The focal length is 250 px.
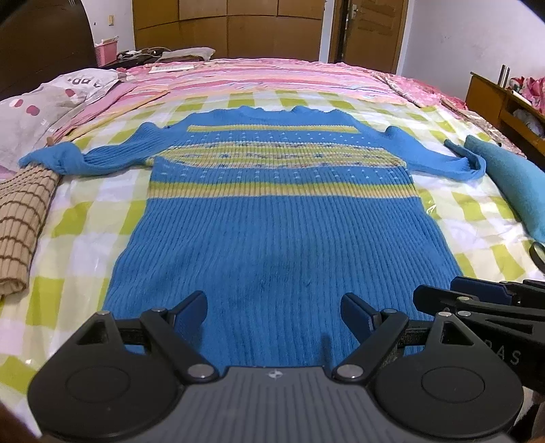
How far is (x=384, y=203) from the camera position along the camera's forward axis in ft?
0.908

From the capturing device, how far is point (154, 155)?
30.4cm

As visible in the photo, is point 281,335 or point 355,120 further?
point 355,120

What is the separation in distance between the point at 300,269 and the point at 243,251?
50mm

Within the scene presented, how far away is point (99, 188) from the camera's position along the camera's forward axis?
0.278 meters

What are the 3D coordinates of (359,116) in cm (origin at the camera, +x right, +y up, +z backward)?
(17.9, 25.4, -47.3)

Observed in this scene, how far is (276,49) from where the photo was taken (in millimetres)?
1825

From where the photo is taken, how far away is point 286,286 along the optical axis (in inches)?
7.68

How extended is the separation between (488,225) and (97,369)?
43.8cm

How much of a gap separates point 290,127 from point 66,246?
36.5 cm

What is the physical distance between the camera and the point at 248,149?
1.111 feet

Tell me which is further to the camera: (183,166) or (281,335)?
(183,166)

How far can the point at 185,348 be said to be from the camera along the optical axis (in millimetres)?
69

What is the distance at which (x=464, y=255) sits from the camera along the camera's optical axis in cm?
23.8

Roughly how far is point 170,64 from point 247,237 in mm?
1256

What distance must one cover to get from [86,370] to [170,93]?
793 mm

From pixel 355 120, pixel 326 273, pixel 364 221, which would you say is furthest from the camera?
pixel 355 120

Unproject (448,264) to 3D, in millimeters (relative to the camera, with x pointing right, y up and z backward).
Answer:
(180, -29, -218)

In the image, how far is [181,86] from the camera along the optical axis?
0.684 meters

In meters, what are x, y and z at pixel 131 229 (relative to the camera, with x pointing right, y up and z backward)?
(-0.152, 0.008, -0.239)

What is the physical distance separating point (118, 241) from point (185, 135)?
0.670ft

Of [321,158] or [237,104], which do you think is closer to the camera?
[321,158]

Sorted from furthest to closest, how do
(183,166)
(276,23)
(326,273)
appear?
(276,23) → (183,166) → (326,273)
